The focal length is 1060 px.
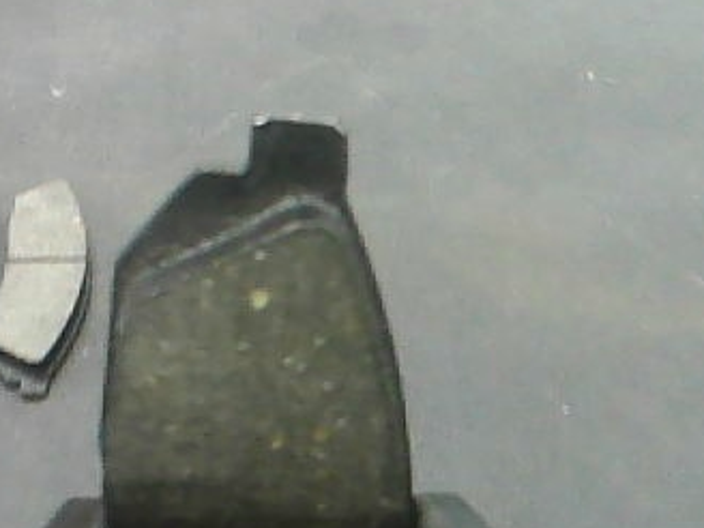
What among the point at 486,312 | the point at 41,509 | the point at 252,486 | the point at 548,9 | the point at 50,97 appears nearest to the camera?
the point at 252,486

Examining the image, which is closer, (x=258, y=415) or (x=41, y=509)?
(x=258, y=415)

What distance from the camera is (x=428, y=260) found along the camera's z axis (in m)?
0.471

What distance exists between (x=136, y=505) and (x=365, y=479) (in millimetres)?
25

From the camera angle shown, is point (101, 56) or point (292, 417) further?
point (101, 56)

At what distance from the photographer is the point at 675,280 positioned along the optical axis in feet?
1.561

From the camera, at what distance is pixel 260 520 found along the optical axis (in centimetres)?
11.2

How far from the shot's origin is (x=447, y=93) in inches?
21.99

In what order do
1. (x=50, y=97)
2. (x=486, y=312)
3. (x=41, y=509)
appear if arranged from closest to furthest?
1. (x=41, y=509)
2. (x=486, y=312)
3. (x=50, y=97)

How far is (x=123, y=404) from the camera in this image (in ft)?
0.365

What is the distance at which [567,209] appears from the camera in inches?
19.79

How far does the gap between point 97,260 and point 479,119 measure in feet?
0.690

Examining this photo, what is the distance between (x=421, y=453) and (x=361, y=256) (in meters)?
0.292

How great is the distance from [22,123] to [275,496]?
1.430 feet

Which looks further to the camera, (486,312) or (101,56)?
(101,56)

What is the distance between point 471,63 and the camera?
1.902 feet

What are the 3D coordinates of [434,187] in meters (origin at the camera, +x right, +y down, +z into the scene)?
(0.039, -0.036, 0.506)

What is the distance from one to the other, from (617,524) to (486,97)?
251 mm

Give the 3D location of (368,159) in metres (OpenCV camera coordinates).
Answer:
(0.008, -0.050, 0.515)

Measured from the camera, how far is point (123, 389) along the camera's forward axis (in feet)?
0.365

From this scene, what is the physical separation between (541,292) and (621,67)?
0.182 metres

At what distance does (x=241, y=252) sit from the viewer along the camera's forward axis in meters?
0.114

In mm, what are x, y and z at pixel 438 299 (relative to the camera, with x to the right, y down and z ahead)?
(37, 15, 455)
